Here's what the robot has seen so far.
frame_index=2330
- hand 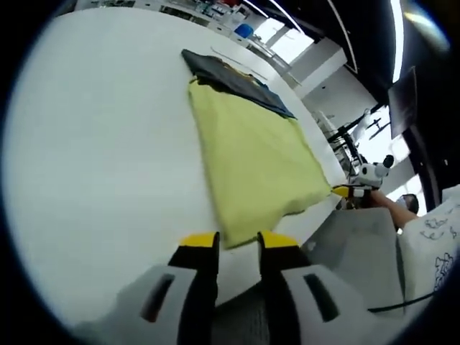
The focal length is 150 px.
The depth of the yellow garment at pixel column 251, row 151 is 21.4cm.
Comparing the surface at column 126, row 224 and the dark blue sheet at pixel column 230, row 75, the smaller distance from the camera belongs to the surface at column 126, row 224.
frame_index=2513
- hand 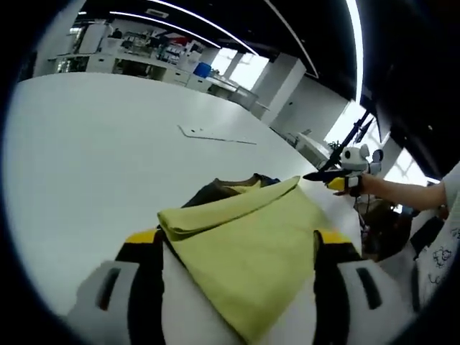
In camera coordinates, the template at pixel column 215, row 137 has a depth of 42.6cm.
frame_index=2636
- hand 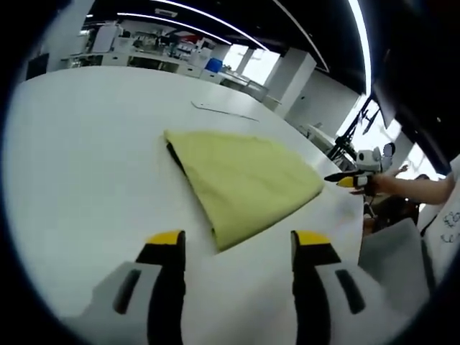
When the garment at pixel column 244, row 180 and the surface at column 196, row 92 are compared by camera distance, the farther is the surface at column 196, row 92.
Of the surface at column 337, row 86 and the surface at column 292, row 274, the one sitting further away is the surface at column 337, row 86.
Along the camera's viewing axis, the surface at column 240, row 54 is 560.2cm out.
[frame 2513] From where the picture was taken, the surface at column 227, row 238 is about 18.1cm away.
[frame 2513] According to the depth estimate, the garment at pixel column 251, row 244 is 19.2cm from the camera.
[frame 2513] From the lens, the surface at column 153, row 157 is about 23.4cm away.
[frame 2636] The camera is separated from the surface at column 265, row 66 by 492.3cm.
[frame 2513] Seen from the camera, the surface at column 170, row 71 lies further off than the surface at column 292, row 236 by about 140.5cm.
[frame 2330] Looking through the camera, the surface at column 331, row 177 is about 47.0cm away.
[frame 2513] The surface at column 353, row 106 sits 344.4cm from the camera.
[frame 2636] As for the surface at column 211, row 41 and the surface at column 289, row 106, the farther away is the surface at column 211, row 41.
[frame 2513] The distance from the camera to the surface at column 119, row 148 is 20.0cm.
